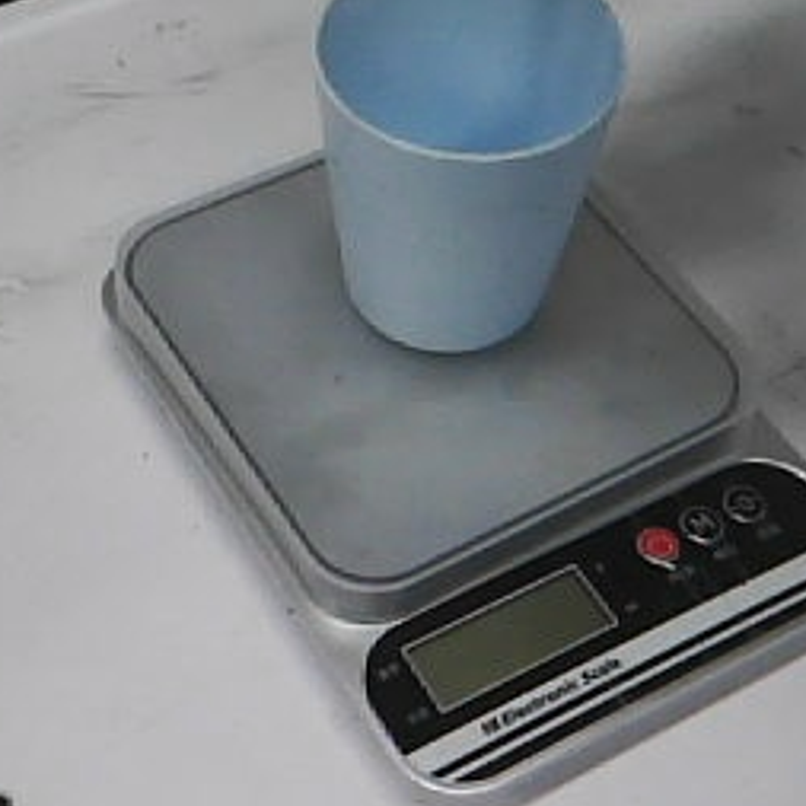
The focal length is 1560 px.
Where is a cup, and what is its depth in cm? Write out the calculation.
Position in the image: (469, 58)
Opposite edges: (326, 149), (597, 149)
Span in the image = 597 − 326 = 271 px
Real span ≈ 6.5 cm
Distance from the camera = focal length × real span ÷ span in the image = 1560 × 6.5 ÷ 271 = 37.4 cm
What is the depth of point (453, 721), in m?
0.387
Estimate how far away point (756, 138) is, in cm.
53.6
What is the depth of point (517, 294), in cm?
41.2
